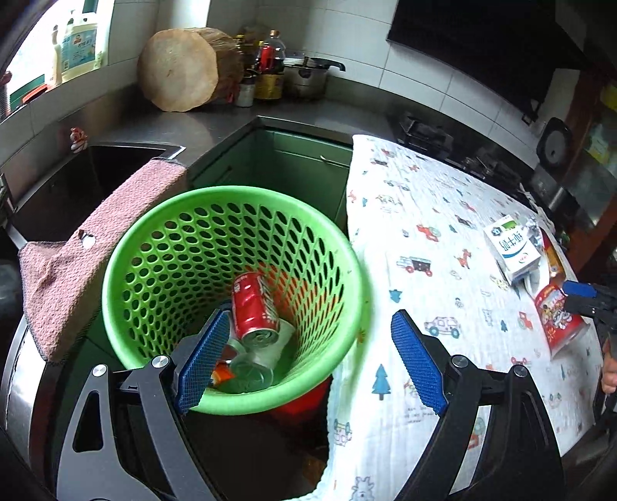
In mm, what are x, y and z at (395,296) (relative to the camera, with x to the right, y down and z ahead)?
(91, 52, 244)

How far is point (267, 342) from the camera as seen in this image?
0.326 m

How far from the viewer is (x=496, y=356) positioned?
0.203 metres

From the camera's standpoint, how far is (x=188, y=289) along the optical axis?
345mm

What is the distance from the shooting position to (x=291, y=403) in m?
0.354

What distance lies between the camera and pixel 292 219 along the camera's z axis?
1.013ft

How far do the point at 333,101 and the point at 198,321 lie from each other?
1.014 metres

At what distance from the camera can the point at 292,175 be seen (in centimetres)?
75.8

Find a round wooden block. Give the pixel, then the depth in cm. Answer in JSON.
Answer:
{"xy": [178, 69], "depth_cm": 47.8}

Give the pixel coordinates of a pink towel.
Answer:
[88,246]

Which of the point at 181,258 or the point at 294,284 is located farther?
the point at 294,284

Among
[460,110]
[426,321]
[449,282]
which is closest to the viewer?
[426,321]

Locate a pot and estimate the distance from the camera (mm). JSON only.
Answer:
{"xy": [309, 79], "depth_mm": 773}

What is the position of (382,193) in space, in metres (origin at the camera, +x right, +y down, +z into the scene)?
(0.124, -0.096, 0.389)

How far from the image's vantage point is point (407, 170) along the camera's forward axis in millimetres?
489

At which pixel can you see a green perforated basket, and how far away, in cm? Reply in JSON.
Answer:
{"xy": [161, 231], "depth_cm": 26.1}

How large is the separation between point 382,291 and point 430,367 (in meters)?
0.179

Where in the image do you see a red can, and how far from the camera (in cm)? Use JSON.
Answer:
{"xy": [252, 304], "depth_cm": 32.6}

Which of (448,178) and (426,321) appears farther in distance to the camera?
(448,178)

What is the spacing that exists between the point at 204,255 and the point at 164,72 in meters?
0.662

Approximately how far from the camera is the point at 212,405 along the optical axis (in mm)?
130

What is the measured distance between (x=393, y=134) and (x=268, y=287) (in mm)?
700
